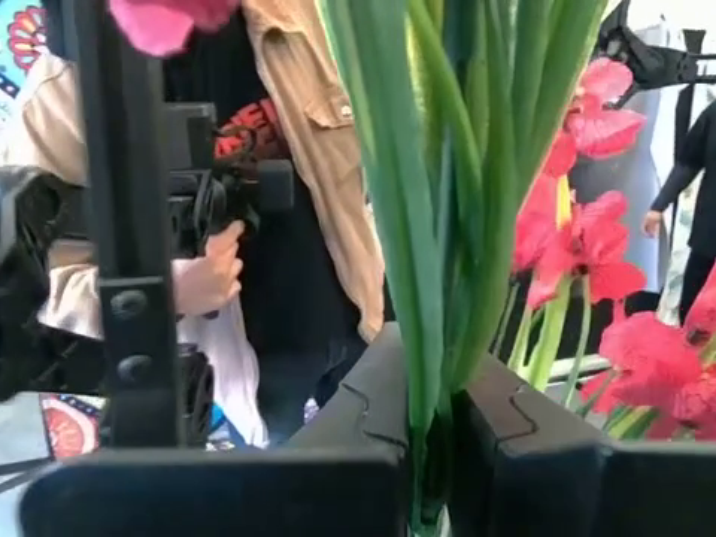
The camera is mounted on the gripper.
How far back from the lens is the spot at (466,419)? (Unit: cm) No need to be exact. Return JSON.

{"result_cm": 7}

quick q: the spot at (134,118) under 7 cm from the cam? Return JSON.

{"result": false}

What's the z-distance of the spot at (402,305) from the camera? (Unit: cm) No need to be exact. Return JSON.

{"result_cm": 8}

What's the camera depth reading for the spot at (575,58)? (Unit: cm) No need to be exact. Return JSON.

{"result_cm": 7}

